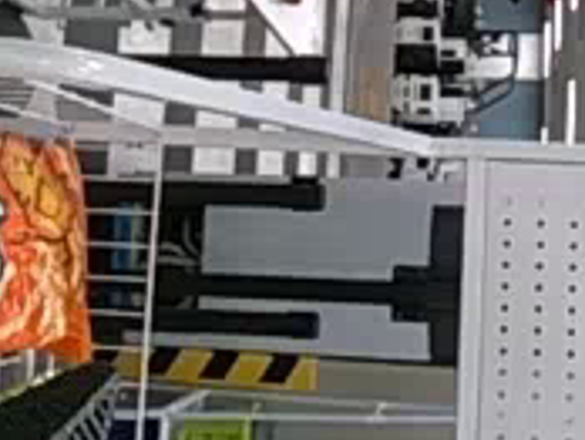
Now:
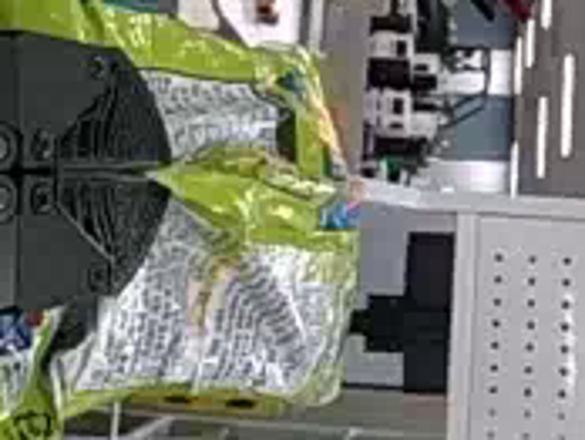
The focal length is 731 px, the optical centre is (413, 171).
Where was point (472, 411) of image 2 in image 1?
[484, 349]
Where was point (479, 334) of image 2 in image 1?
[489, 275]
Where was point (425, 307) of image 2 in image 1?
[449, 277]
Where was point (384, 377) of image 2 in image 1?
[411, 349]
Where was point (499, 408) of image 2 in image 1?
[510, 346]
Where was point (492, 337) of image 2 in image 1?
[502, 278]
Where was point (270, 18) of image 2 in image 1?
out of view
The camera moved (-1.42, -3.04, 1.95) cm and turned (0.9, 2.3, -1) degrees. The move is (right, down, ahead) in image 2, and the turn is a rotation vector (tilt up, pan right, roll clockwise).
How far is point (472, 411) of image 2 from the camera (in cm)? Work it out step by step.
Same point in image 1: (484, 349)
Lens distortion: small
Without the rotation = (484, 349) rotated by (-0.9, -2.3, 1) degrees = (451, 362)
Disparity in y = 362 - 411 = -49 px
Pixels from centre = 362 - 171 = 191 px
Depth = (focal length · move down - pixels from centre · move ahead) / disparity = (731 · (-3.04) - 191 · 1.95) / (-49) = (-2222.24 - 372.45) / (-49) = -2594.69 / (-49) = 53.0 cm
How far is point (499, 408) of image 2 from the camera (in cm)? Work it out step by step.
Same point in image 1: (510, 346)
Lens distortion: small
Without the rotation = (510, 346) rotated by (-0.9, -2.3, 1) degrees = (477, 359)
Disparity in y = 359 - 408 = -49 px
Pixels from centre = 359 - 171 = 188 px
Depth = (focal length · move down - pixels from centre · move ahead) / disparity = (731 · (-3.04) - 188 · 1.95) / (-49) = (-2222.24 - 366.6) / (-49) = -2588.84 / (-49) = 52.8 cm
